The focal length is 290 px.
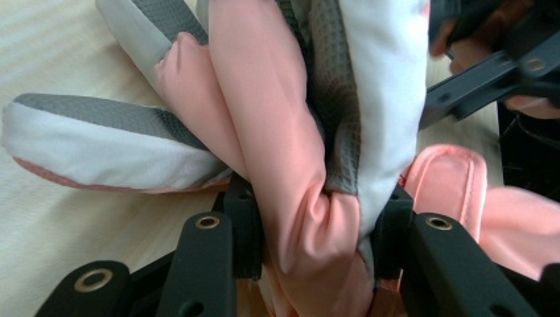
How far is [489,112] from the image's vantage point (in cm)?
31.2

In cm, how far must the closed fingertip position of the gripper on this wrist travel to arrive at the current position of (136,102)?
7.5

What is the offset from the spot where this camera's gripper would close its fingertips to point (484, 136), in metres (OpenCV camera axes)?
(0.192, -0.029, 0.168)

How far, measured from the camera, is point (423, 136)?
0.22 meters

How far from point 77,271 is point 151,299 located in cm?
1.6

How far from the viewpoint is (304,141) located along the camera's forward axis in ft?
0.23

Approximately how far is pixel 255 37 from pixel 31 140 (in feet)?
0.18

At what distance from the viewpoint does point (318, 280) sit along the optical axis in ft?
0.24

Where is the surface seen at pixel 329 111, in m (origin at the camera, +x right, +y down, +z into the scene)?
(0.013, -0.012, 0.076)

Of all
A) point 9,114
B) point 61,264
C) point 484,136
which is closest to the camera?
point 9,114

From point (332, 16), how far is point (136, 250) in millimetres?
94

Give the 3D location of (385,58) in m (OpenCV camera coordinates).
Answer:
(0.022, -0.021, 0.061)

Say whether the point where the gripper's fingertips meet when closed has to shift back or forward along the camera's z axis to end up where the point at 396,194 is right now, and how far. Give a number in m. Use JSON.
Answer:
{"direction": "back", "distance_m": 0.036}

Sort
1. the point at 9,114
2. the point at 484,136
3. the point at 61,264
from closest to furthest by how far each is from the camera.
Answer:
the point at 9,114, the point at 61,264, the point at 484,136

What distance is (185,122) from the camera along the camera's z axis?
82 millimetres

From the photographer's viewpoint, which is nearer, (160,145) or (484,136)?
(160,145)

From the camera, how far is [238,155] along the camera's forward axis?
0.08 meters

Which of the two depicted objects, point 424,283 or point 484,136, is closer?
point 424,283

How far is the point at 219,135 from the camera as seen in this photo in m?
0.08

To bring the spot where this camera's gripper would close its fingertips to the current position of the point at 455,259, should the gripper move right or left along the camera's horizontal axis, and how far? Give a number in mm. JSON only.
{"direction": "right", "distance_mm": 26}

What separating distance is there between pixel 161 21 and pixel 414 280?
99 millimetres

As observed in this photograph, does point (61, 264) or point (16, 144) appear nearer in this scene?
point (16, 144)

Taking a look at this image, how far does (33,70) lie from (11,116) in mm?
56

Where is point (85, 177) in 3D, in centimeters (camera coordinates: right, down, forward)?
(-4.9, 0.5, 7.2)

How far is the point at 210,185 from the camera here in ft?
0.32

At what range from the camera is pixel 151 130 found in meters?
0.08
